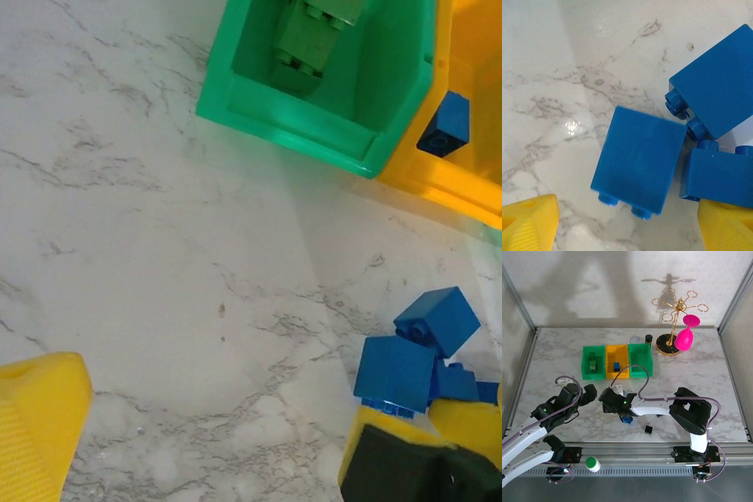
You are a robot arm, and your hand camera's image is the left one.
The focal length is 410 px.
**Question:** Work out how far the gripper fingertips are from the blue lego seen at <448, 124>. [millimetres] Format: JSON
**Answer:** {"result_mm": 261}

